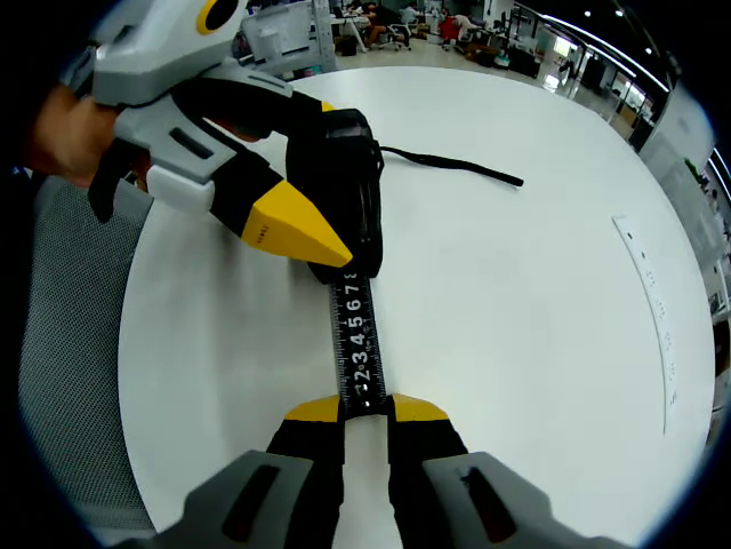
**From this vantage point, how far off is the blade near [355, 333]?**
123 millimetres

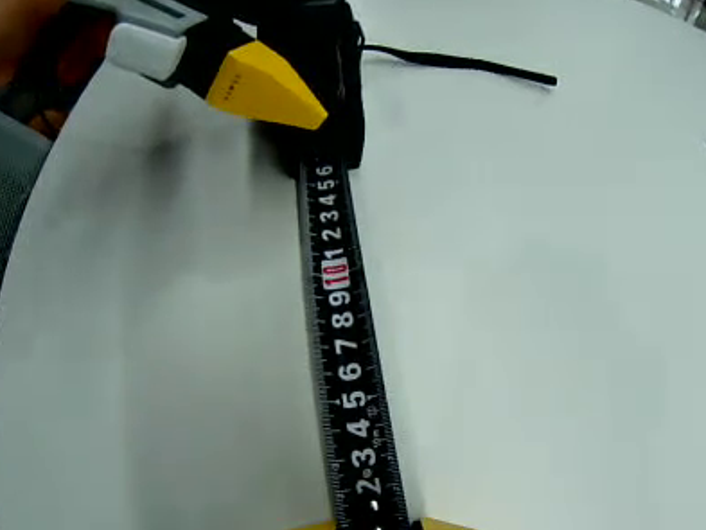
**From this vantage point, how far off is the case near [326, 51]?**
144 millimetres

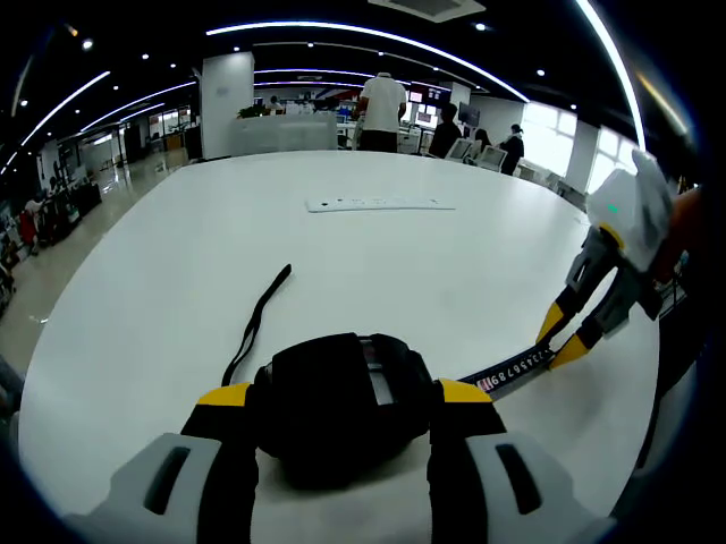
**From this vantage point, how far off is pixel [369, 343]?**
91 millimetres

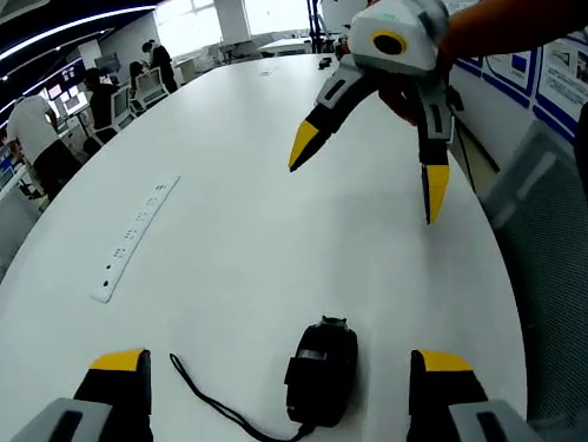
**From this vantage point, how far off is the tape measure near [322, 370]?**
140 millimetres

